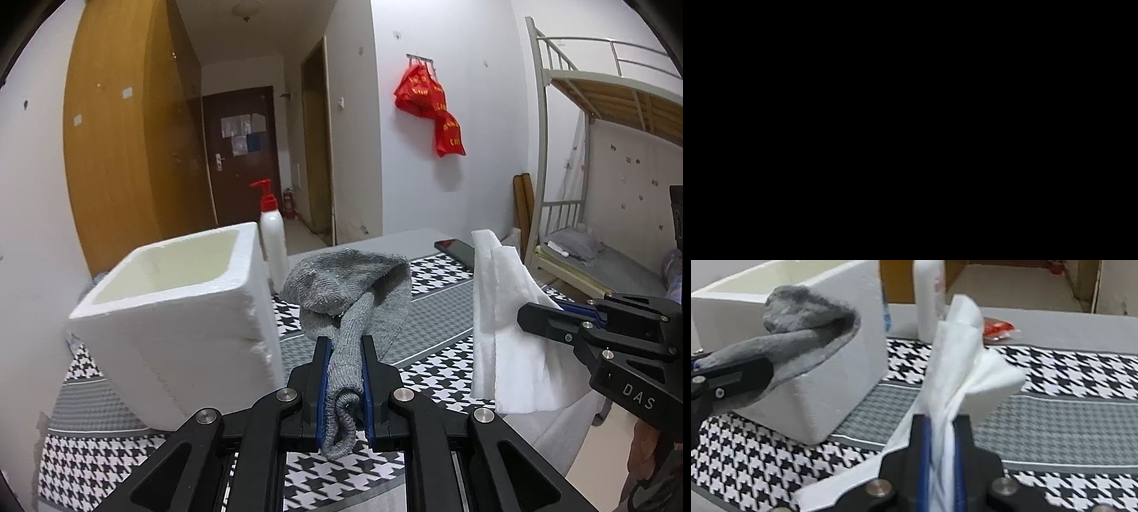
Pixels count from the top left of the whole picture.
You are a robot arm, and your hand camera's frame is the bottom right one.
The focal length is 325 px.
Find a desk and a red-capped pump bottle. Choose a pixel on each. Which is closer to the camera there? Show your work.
Desk: at (1098, 420), depth ≈ 32.6 cm
Red-capped pump bottle: at (929, 287), depth ≈ 47.2 cm
Comparison: 32.6 < 47.2
Closer: desk
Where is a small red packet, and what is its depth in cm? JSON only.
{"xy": [998, 328], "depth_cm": 49.7}
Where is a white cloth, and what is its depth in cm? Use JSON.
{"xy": [961, 361], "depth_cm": 12.8}
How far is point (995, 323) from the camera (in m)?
0.506
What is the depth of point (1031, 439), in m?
0.312
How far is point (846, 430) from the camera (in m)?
0.334
